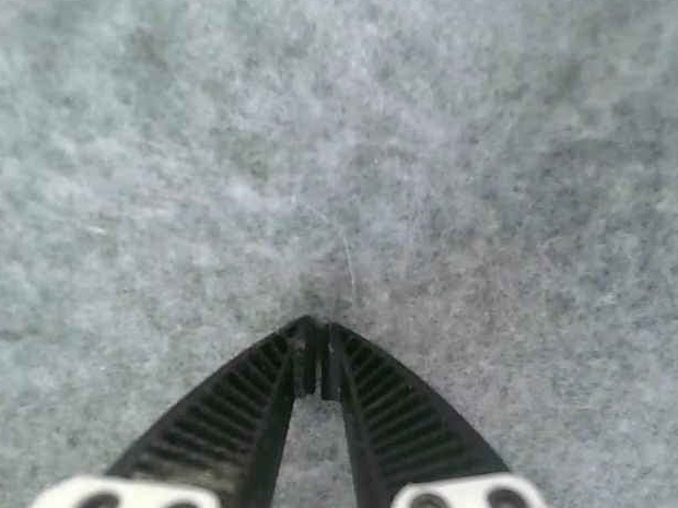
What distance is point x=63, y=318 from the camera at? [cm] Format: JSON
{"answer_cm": 11.4}
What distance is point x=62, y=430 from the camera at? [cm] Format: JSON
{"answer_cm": 12.2}
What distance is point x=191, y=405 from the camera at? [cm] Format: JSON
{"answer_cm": 9.3}
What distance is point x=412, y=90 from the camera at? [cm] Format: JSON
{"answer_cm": 10.6}
